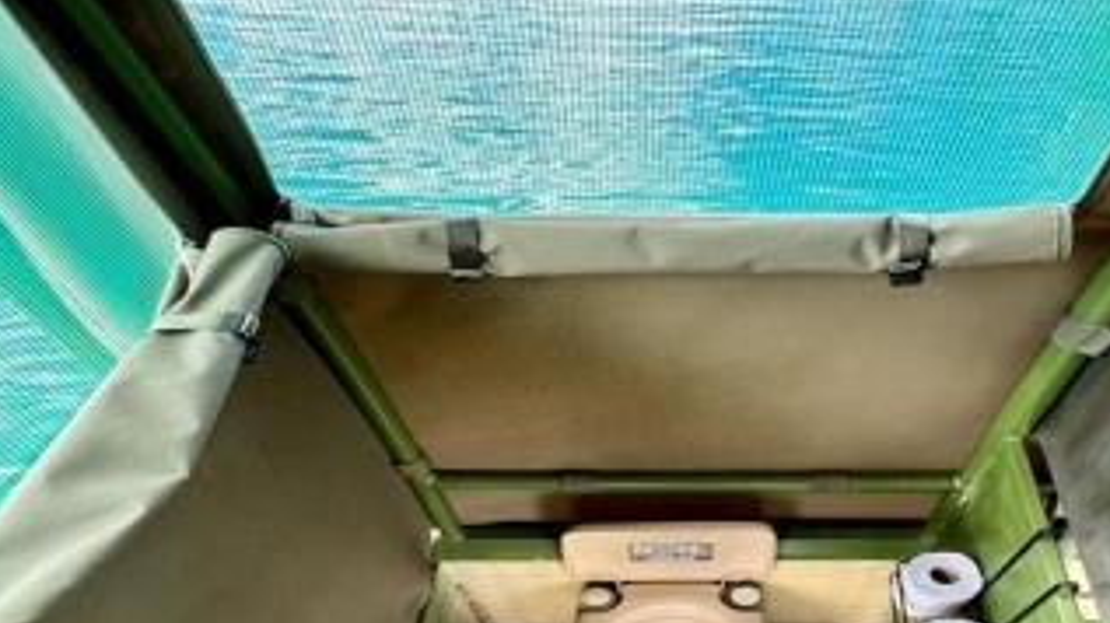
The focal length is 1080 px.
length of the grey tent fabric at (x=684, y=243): 0.86 meters
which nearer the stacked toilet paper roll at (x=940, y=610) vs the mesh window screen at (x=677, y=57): the mesh window screen
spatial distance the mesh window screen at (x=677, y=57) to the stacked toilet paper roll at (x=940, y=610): 0.93 meters
